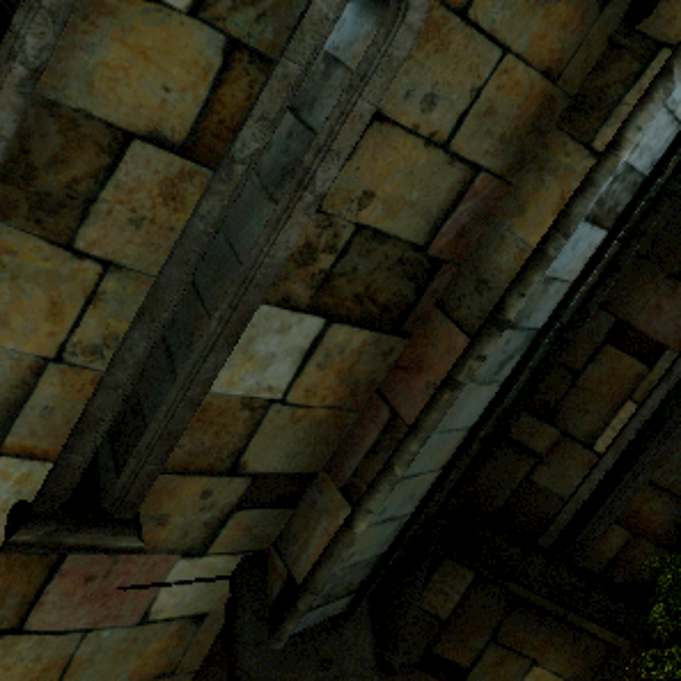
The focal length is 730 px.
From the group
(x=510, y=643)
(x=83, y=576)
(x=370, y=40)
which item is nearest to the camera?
(x=370, y=40)

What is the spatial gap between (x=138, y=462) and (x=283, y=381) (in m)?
0.65

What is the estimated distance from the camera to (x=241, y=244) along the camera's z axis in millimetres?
2764

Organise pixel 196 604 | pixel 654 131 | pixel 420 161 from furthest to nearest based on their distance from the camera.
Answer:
pixel 196 604
pixel 654 131
pixel 420 161

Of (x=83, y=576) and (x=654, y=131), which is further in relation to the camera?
(x=83, y=576)

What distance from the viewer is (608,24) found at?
286cm

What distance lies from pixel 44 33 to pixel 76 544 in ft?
6.36

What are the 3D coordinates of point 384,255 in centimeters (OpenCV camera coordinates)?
(19, -38, 306)

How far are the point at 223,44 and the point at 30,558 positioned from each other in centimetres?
221

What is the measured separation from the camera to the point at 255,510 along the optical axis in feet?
12.2

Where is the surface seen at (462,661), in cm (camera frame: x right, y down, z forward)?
(94, 235, 596)

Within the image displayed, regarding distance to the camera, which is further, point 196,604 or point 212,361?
point 196,604

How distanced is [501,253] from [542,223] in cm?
23

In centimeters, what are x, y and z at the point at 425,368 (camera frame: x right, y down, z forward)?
(40, 10, 344)

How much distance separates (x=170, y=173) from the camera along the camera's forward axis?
2408mm

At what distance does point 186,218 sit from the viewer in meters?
2.53

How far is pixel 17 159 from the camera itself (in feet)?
7.36

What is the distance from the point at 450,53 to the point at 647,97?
888 mm

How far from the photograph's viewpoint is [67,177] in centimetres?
232

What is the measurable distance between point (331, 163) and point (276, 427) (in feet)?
4.39

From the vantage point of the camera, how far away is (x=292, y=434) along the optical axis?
3502 mm

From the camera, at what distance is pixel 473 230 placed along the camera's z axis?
3.25m
